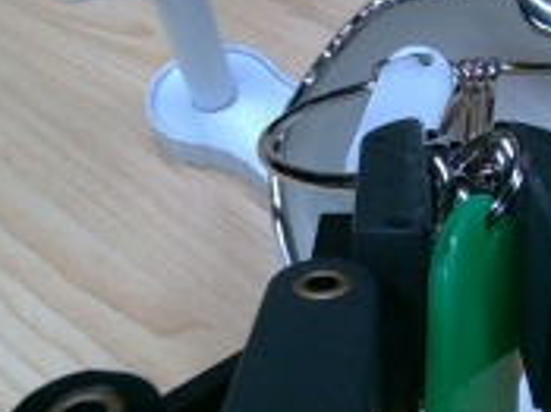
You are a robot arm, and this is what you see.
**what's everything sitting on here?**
it's all on a pale wooden surface, like a table or desk.

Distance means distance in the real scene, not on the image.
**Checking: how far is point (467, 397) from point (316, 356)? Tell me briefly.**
Approximately 1.0 in.

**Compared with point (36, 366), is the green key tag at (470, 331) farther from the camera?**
no

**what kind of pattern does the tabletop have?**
light wood grain

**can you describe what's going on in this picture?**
black gripper parts reach in from the bottom, close to a bunch of metal rings with a green tag and a white tag. behind them is a pale, round dish-like thing with a shiny metal rim. there's also a white base with a post standing on the surface nearby.

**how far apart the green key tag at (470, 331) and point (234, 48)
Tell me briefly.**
Around 10.2 in.

